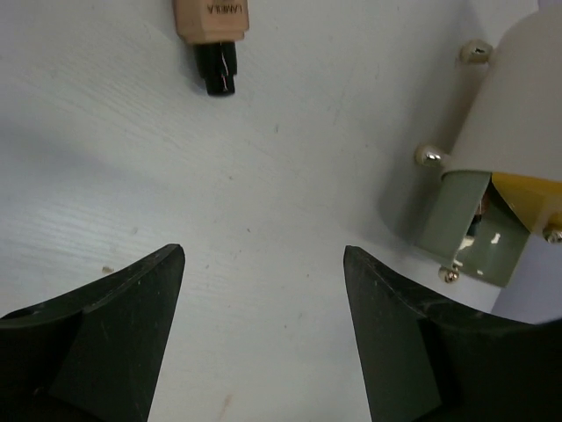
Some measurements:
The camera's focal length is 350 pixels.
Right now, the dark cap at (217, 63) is 0.12m from the gripper tips.
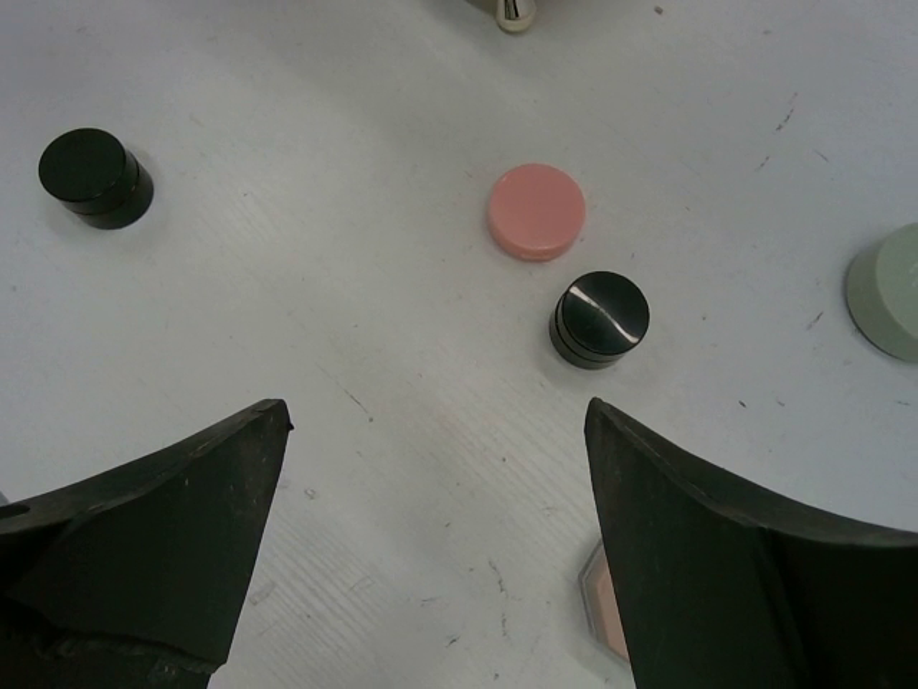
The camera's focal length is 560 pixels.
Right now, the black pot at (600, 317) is 0.16m from the gripper tips.
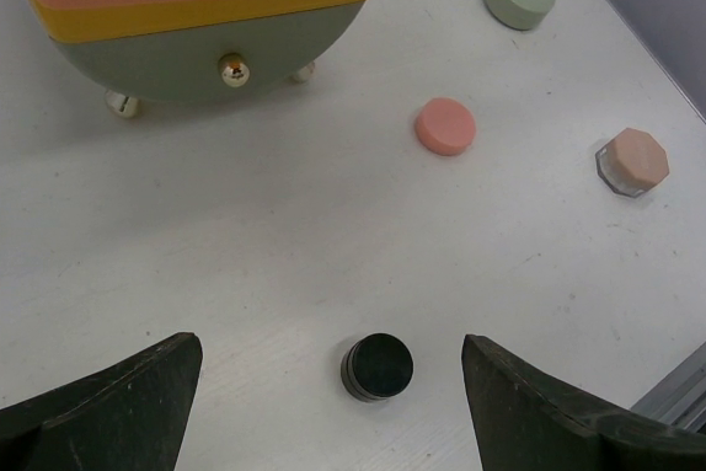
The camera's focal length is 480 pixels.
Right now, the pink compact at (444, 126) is 0.35m from the gripper tips.
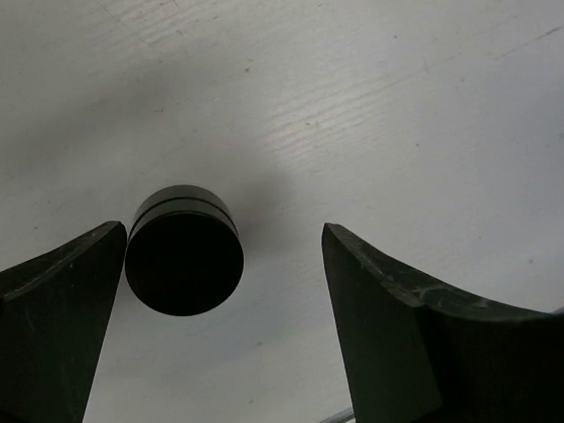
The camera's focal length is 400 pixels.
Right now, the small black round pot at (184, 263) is 0.02m from the gripper tips.
